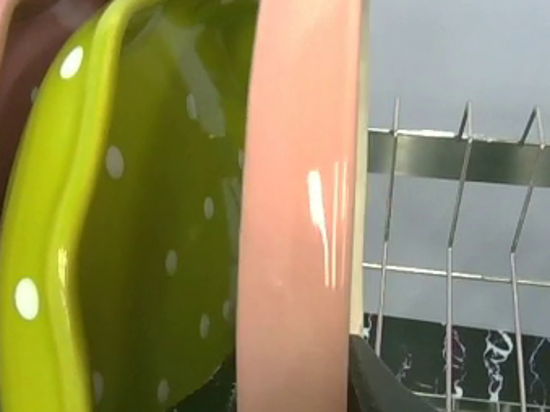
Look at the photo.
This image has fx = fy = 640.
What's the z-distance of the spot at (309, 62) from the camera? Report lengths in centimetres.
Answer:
8.6 centimeters
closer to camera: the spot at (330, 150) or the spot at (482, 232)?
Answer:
The spot at (330, 150)
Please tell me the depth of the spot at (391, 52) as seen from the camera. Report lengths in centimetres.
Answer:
41.1 centimeters
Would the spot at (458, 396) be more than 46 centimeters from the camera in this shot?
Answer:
Yes
